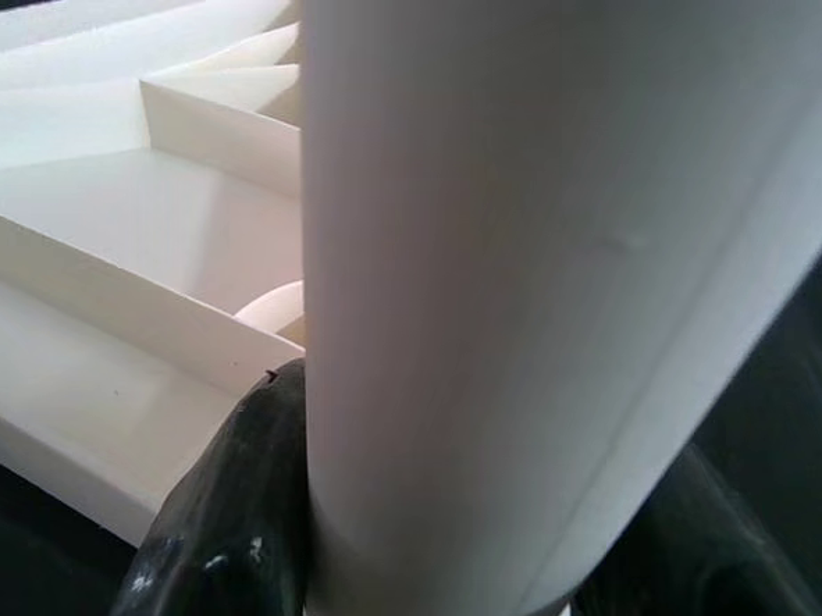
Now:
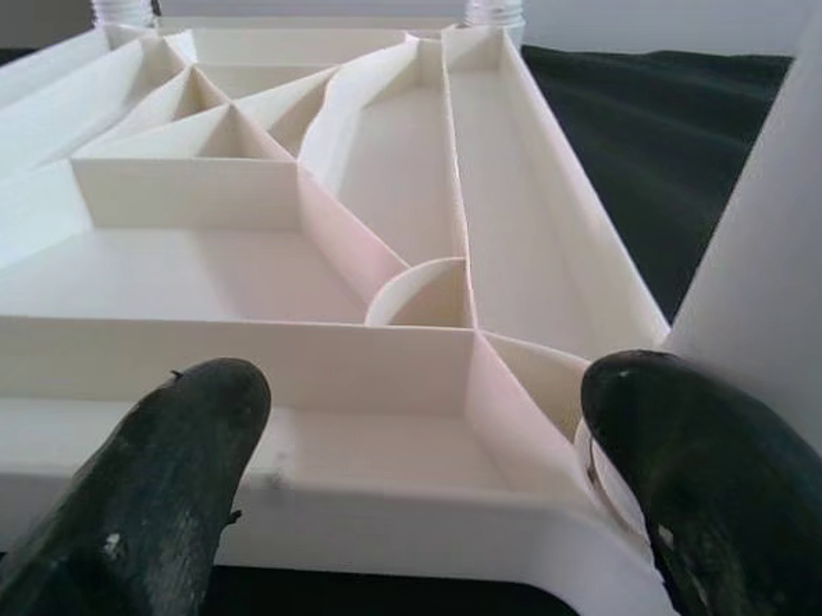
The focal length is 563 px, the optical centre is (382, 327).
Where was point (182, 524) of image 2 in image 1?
on the gripper
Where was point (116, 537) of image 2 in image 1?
on the gripper
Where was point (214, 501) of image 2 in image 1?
on the gripper
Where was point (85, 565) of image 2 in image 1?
on the gripper
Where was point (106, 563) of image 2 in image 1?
on the gripper
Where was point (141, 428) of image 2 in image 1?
on the gripper
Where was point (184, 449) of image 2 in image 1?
on the gripper
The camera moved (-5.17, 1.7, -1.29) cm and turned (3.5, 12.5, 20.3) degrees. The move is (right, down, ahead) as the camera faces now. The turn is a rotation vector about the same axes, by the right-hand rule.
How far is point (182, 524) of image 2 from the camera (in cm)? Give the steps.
Match in image 1: it moves with the camera, so can't triangulate
Estimated depth ≈ 6.6 cm
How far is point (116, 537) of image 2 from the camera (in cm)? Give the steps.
Match in image 1: it moves with the camera, so can't triangulate
Estimated depth ≈ 5.8 cm
